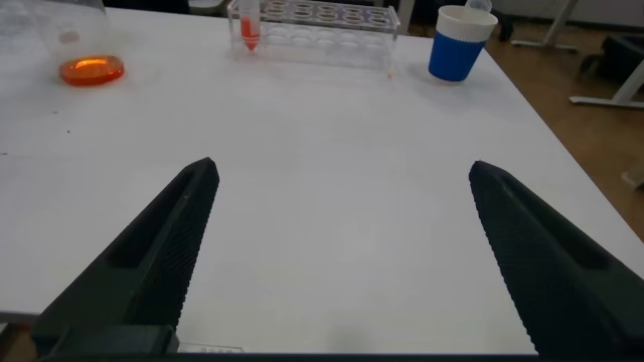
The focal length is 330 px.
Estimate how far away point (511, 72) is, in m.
2.276
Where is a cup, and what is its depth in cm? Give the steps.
Location: (466, 24)
Edge pixels: (434, 39), (481, 48)
Span in the image = √((481 - 434)² + (48 - 39)²) = 48 px
Real span ≈ 6.3 cm
Distance = focal length × real span / span in the image = 330 × 6.3 / 48 = 43.3 cm
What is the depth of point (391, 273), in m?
0.253
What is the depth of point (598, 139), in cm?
174.8
